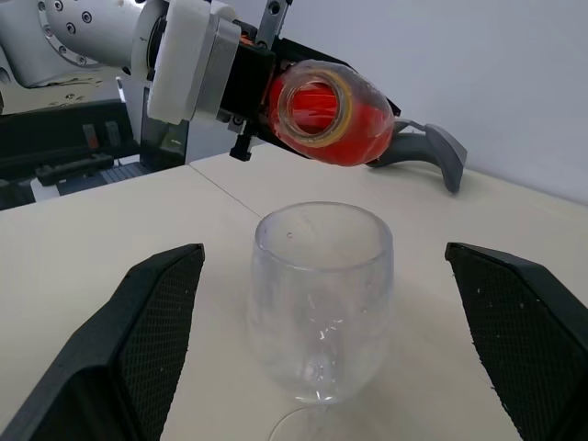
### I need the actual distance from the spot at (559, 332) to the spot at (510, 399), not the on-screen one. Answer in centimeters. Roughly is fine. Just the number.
2

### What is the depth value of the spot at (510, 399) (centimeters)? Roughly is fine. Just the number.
7

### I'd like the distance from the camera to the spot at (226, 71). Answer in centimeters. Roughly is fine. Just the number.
17

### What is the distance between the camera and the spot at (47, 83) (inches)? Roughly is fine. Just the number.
8

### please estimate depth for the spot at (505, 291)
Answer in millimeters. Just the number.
76

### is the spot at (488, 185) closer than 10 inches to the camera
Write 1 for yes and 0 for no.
0

